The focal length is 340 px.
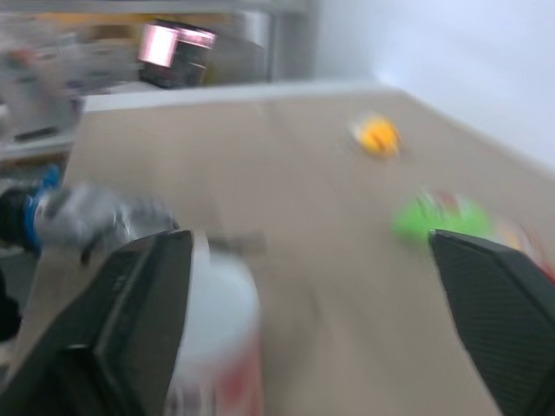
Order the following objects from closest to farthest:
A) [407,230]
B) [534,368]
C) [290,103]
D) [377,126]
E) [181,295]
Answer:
1. [534,368]
2. [181,295]
3. [407,230]
4. [377,126]
5. [290,103]

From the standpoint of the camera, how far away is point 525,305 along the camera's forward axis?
0.211 ft

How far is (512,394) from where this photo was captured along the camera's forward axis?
67mm

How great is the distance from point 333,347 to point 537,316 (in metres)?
0.267

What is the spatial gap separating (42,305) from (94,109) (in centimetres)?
57.5

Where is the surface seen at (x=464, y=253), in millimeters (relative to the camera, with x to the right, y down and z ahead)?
(47, 11, 85)

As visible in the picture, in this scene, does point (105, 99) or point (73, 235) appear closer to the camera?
point (73, 235)

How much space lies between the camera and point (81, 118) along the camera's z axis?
728mm

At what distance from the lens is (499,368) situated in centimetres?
7.1

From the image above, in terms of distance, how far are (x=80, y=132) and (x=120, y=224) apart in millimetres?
448

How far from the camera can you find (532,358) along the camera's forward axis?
6.3 cm

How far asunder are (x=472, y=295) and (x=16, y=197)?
0.398 m

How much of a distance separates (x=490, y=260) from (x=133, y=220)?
306 millimetres

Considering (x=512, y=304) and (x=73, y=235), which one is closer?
(x=512, y=304)

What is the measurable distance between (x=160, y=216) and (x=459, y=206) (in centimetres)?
33.1

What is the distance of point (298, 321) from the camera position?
1.073 ft

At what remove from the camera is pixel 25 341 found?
0.303m

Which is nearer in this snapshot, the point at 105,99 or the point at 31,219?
the point at 31,219

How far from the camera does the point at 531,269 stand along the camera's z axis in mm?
71

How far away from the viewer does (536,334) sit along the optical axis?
2.44 inches

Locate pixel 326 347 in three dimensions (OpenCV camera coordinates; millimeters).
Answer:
(43, 126, 306)

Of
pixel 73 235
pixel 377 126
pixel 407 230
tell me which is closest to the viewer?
pixel 73 235

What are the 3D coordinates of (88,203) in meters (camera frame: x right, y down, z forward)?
(-0.184, -0.005, 0.329)
